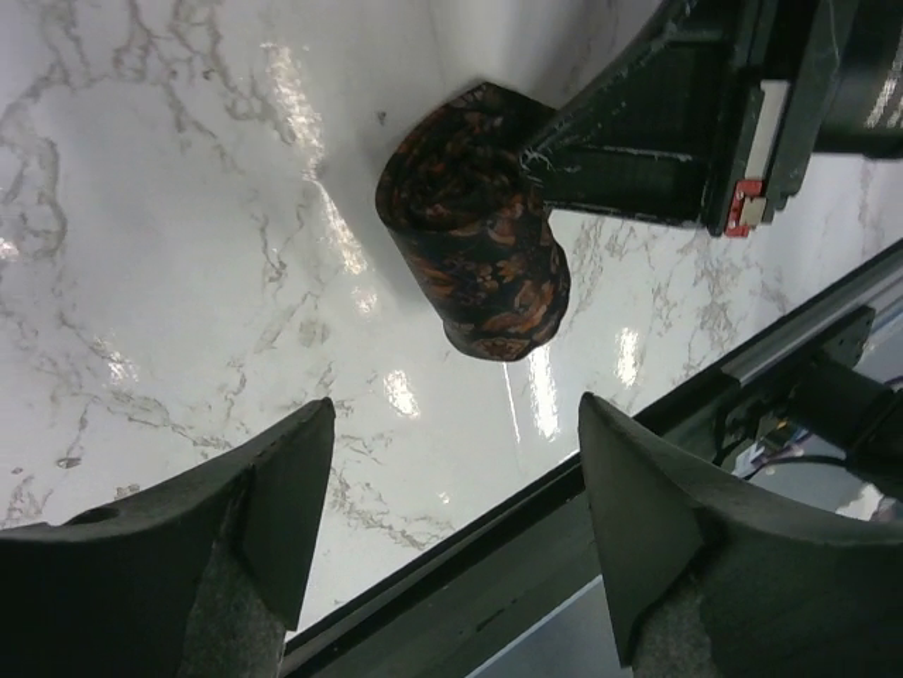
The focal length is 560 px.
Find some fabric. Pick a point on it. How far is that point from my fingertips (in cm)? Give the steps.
Where the fingertips would meet: pixel (454, 410), depth ≈ 14.9 cm
Fabric: pixel (459, 208), depth ≈ 17.3 cm
Forward = object depth - fingertip depth = 17.3 - 14.9 = 2.4 cm
Right of the fingertips ≈ 0.1 cm
Down from the fingertips ≈ -6.0 cm
Distance = √(forward² + right² + down²) = √(2.4² + 0.1² + (-6.0)²) = 6.5 cm
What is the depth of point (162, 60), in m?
0.156
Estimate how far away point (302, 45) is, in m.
0.172
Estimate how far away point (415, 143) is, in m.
0.200
